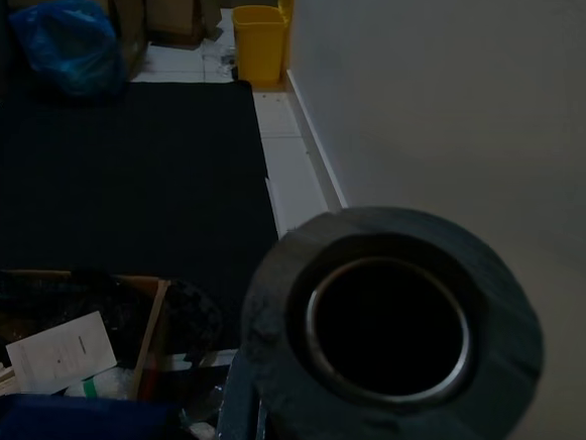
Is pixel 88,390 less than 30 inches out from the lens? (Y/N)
Y.
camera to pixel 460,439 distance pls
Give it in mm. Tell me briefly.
From the lens, pixel 460,439 is about 71 millimetres away.
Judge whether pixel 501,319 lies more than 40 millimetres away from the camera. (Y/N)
Y.
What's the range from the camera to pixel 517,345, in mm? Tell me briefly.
Measured from the camera, pixel 517,345 is 80 millimetres away.
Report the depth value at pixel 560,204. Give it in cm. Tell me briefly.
The range from the camera to pixel 560,204 is 43.6 centimetres.
